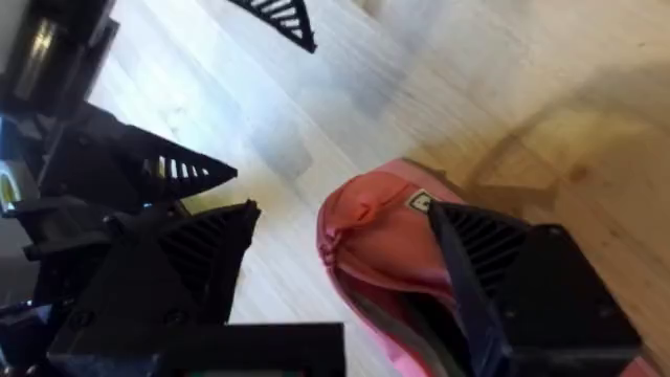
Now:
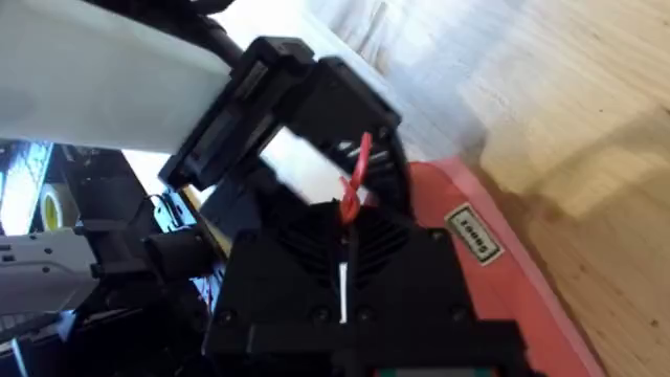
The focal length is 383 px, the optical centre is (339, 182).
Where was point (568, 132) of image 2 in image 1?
[600, 73]
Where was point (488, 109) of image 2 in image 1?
[500, 51]
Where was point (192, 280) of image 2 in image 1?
hidden
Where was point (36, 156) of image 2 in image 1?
out of view
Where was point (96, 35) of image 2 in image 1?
out of view
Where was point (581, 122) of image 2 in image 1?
[616, 59]
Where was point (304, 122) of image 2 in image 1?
moved
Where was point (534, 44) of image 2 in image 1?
out of view
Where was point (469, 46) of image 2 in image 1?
out of view
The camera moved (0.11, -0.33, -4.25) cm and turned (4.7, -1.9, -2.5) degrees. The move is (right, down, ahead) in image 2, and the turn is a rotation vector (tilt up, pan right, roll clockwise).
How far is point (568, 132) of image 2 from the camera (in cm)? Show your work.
Match in image 1: (600, 73)
Lens distortion: small
Corrected for the turn = (600, 73) rotated by (-4.7, 1.9, 2.5) degrees = (618, 116)
Parallax in x = 618 - 568 = 50 px
Pixels from centre = 618 - 339 = 279 px
Depth = (focal length × move right - pixels from centre × move ahead) / parallax = (383 × 0.11 - 279 × (-4.25)) / 50 = (42.13 - (-1185.75)) / 50 = 1227.88 / 50 = 24.6 cm
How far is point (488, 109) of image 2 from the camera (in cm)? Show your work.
Match in image 1: (500, 51)
Lens distortion: small
Corrected for the turn = (500, 51) rotated by (-4.7, 1.9, 2.5) degrees = (516, 91)
Parallax in x = 516 - 488 = 28 px
Pixels from centre = 516 - 339 = 177 px
Depth = (focal length × move right - pixels from centre × move ahead) / parallax = (383 × 0.11 - 177 × (-4.25)) / 28 = (42.13 - (-752.25)) / 28 = 794.38 / 28 = 28.4 cm
